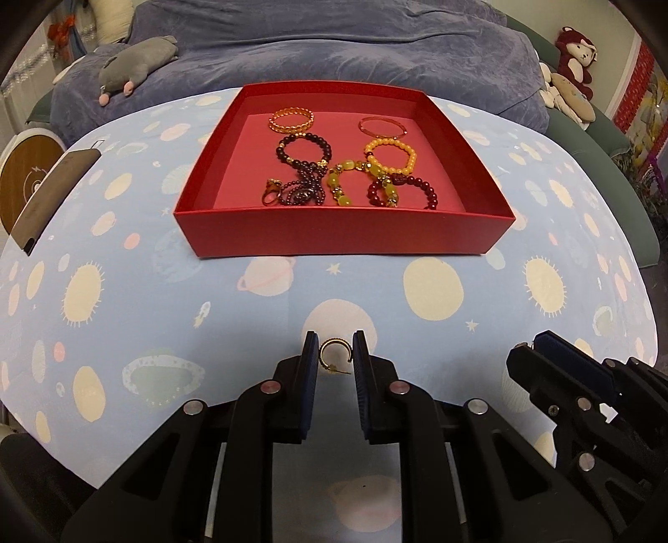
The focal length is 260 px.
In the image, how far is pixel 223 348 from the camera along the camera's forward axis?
150 mm

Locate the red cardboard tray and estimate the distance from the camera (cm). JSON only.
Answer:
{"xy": [334, 234], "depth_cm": 16.5}

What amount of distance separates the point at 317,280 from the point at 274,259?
0.036 metres

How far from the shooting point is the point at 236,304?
0.164 metres

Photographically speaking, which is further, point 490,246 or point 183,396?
point 490,246

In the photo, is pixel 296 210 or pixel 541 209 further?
pixel 541 209

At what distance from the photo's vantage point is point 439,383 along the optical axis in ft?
0.484

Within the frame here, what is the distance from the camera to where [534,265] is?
20.4cm

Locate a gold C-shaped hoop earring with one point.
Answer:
(333,356)

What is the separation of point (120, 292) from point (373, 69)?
896 mm

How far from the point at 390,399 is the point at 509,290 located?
0.180 meters

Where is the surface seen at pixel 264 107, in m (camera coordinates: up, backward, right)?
(0.219, -0.284, -0.093)

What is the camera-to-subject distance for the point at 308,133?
0.258 metres

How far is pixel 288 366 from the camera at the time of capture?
94mm

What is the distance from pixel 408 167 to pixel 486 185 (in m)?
0.083

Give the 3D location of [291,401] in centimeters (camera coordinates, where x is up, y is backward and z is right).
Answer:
(-4.2, -7.5, -1.4)

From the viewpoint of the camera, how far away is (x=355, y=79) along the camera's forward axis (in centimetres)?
66.6

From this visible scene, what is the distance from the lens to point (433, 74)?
0.667 m

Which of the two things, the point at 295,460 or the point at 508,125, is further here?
the point at 508,125
